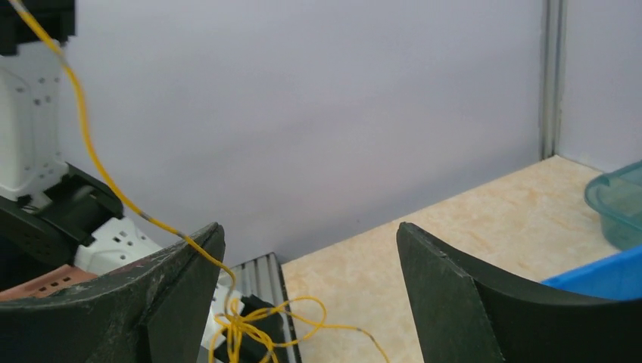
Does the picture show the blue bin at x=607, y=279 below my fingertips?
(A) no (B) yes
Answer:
B
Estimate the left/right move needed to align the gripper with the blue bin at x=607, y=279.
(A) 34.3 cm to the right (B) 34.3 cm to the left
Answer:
A
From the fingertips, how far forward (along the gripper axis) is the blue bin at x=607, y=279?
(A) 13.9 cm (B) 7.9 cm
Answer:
B
